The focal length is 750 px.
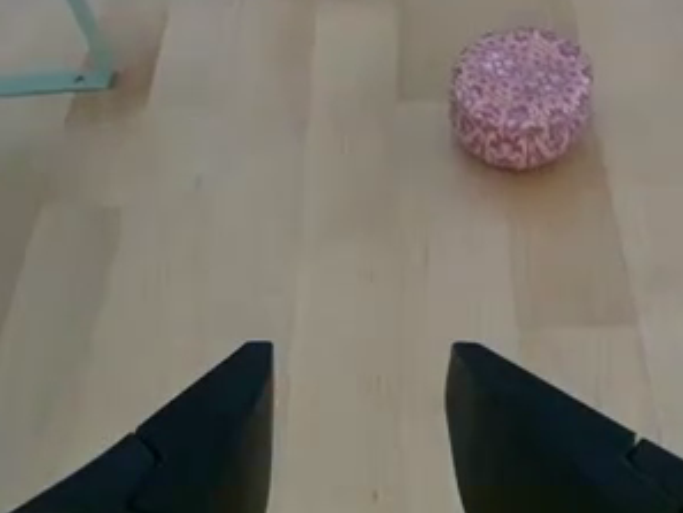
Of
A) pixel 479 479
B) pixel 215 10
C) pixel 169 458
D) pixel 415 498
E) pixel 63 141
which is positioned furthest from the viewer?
pixel 215 10

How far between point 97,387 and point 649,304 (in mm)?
239

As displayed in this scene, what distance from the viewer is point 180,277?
35.0 centimetres

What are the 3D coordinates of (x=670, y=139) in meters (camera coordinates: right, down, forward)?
(0.154, -0.055, 0.361)

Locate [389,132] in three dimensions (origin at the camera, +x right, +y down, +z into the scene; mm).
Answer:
(24, -63, 383)

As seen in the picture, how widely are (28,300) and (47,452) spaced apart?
8.0 cm

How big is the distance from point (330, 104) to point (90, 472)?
0.349 m

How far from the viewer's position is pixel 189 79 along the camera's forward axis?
1.385ft

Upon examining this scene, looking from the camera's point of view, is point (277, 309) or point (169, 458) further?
point (277, 309)

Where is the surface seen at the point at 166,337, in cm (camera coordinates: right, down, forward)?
(-8.0, 3.7, 33.4)

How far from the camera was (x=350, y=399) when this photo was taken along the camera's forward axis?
31.0 centimetres

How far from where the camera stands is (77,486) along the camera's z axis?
0.063 meters

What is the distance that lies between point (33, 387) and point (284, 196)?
0.148 metres

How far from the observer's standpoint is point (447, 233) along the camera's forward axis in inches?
13.67

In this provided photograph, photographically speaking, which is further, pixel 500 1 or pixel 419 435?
pixel 500 1

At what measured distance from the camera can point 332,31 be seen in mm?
429

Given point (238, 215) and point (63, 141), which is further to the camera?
point (63, 141)

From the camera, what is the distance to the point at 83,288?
1.159 feet

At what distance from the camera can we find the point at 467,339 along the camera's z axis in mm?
318

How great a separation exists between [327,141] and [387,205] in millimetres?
52

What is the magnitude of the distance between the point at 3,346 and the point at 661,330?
29.0 centimetres

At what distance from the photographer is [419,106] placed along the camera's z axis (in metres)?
0.391

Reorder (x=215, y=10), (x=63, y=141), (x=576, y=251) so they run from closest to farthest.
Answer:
(x=576, y=251), (x=63, y=141), (x=215, y=10)
